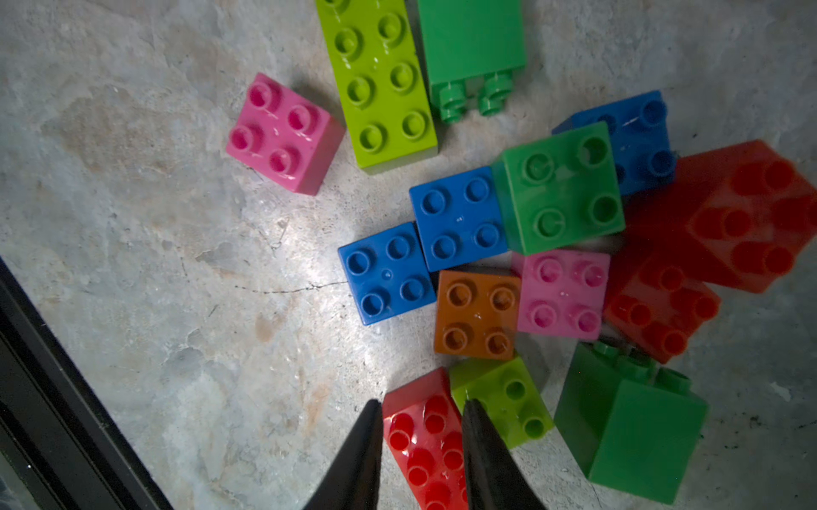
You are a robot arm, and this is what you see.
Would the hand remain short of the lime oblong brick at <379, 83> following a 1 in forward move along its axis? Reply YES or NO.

YES

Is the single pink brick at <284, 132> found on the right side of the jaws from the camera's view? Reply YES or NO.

NO

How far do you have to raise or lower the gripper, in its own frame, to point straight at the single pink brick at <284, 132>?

77 mm up

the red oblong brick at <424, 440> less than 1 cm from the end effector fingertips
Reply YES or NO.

NO

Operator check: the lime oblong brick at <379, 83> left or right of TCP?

Left

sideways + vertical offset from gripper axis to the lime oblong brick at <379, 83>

14 mm left and 92 mm up

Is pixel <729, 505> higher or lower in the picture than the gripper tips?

Lower

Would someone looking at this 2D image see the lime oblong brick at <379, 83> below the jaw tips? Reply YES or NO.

NO

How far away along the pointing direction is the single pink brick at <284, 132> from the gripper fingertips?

51 mm

